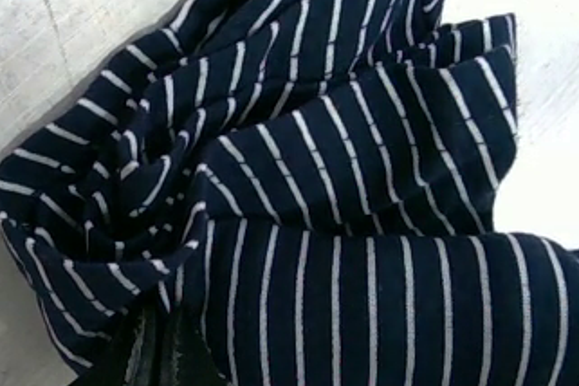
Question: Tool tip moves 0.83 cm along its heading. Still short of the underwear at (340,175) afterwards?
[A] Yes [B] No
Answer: [A]

